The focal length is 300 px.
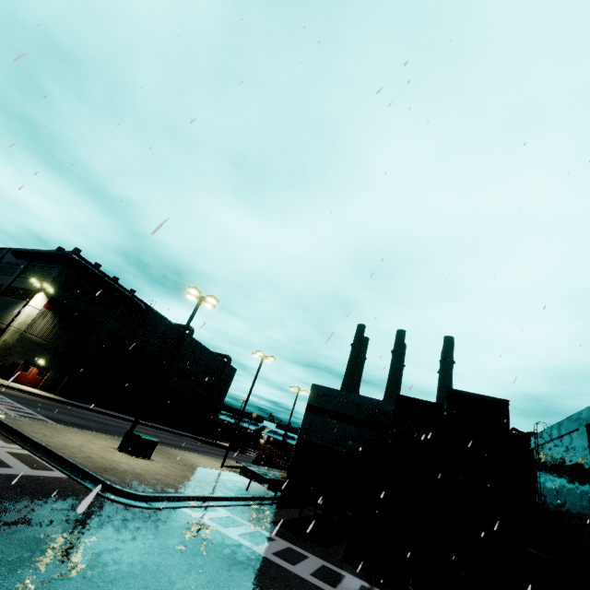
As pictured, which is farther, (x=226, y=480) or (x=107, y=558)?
(x=226, y=480)

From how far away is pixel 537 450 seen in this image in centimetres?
2530

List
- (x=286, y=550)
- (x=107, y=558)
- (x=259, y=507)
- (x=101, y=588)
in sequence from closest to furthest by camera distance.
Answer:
(x=101, y=588) → (x=107, y=558) → (x=286, y=550) → (x=259, y=507)

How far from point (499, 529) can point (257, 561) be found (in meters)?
12.6

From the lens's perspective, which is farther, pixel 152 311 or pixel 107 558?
pixel 152 311

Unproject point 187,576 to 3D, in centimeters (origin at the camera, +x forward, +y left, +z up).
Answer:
(662, 241, -632)

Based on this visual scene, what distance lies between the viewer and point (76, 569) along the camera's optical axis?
18.0 feet

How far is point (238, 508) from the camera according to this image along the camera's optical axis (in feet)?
47.3

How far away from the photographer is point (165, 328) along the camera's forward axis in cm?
4806

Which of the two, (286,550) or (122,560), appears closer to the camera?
(122,560)

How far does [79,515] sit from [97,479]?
2885 millimetres

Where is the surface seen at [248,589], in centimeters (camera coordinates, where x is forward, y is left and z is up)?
(703, 111, -702)

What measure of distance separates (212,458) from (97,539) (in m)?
24.2

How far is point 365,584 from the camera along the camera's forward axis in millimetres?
10234

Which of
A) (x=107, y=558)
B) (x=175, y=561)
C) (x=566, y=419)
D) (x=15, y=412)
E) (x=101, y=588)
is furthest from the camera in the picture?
(x=566, y=419)

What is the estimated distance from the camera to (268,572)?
27.6ft

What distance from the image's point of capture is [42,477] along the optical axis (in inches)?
367

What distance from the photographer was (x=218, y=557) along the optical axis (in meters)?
8.19

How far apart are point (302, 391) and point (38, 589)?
3339 cm

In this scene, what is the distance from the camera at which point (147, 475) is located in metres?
13.0

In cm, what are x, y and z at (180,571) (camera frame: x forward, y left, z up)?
(674, 262, -631)

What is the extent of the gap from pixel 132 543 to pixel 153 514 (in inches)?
104

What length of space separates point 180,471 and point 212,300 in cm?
1013
